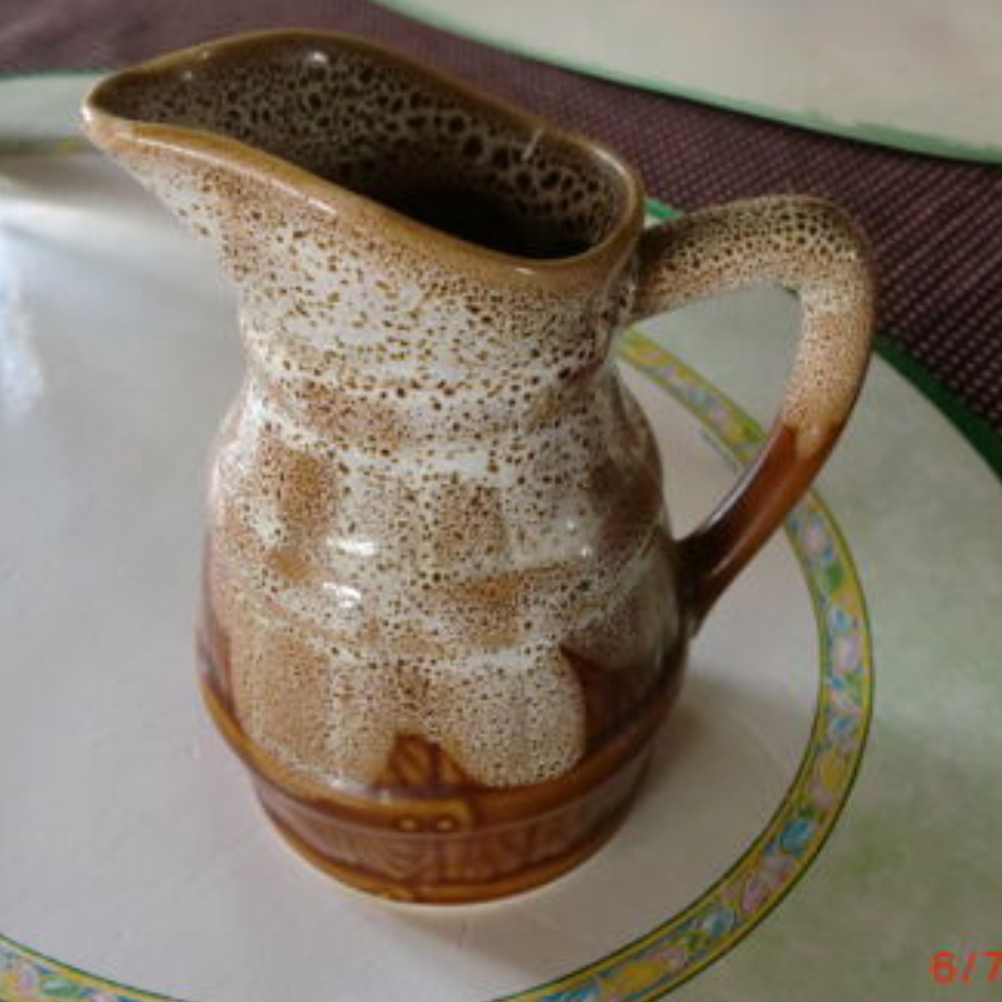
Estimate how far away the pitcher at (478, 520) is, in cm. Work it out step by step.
Edge pixels: (402, 56), (407, 903)
Real span ≈ 13.0 cm
Span in the image = √((407 - 402)² + (903 - 56)²) = 847 px
Focal length ≈ 1500 px
Depth = focal length · real span / span in the image = 1500 · 13.0 / 847 = 23.0 cm
